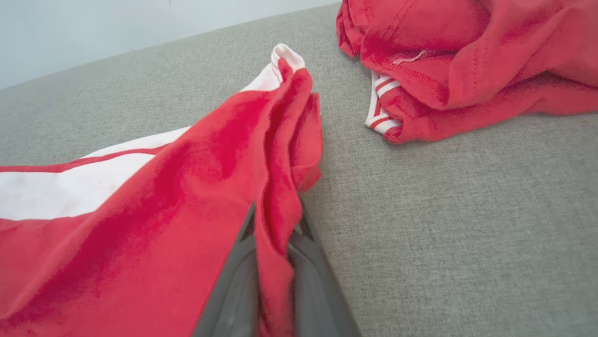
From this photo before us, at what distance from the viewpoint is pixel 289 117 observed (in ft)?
0.428

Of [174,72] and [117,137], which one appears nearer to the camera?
[117,137]

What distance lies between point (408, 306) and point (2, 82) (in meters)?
0.844

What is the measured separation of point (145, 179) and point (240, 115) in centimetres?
5.9

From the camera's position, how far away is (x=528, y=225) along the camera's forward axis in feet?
0.446

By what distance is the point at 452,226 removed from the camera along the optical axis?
140 mm

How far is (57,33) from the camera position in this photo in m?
0.471

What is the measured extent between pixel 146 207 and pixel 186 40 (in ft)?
0.805

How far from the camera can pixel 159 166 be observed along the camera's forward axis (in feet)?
0.454

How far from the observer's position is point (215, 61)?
263 millimetres

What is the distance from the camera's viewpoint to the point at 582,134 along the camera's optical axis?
160 mm

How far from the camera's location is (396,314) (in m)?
0.123

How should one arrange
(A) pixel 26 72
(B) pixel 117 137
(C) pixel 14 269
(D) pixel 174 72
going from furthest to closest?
(A) pixel 26 72 > (D) pixel 174 72 > (B) pixel 117 137 > (C) pixel 14 269

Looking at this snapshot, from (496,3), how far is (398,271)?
0.146 metres

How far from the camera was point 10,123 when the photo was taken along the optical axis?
0.264m

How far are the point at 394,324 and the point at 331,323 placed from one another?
8.2 centimetres

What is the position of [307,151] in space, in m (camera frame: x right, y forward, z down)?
(0.004, 0.129, -0.008)

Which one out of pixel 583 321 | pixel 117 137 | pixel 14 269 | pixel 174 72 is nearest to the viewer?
pixel 583 321

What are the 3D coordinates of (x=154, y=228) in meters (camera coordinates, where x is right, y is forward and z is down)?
(-0.076, 0.140, 0.032)

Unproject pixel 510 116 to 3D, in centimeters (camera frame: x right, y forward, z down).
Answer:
(12.1, 16.0, -3.0)

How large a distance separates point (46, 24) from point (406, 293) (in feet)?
2.239

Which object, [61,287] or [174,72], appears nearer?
[61,287]
